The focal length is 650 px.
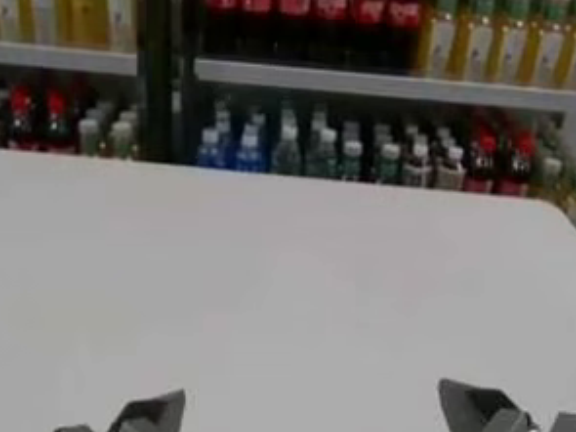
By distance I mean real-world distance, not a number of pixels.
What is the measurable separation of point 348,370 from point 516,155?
1.111m

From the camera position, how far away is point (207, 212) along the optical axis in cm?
54.4

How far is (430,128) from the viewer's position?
1509 mm

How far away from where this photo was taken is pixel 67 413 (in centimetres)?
32.3

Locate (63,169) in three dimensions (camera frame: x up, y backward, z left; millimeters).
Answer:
(42, -595, 204)

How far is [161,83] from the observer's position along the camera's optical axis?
121.4 centimetres

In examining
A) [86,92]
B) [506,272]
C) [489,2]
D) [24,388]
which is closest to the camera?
[24,388]

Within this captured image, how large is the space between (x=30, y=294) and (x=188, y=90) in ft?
2.979

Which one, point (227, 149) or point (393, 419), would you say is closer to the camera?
point (393, 419)

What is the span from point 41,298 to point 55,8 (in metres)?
1.012

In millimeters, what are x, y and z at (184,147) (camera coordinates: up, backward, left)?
(134, -1315, 208)

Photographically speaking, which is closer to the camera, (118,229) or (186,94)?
(118,229)

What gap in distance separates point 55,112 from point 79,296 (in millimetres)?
1026

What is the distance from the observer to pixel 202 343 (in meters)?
0.386

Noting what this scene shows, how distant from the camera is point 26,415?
0.320 meters

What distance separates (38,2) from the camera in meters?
1.267

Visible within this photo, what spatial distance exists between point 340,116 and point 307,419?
1250mm

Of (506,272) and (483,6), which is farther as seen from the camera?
(483,6)

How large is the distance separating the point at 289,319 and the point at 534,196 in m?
1.124

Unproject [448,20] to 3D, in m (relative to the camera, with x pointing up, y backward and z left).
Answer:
(0.374, -1.269, -0.308)

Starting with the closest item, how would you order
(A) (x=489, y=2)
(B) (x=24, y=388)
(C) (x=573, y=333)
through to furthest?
(B) (x=24, y=388) < (C) (x=573, y=333) < (A) (x=489, y=2)

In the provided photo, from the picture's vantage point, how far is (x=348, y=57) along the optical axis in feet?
4.318

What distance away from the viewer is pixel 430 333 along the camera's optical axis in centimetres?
41.3
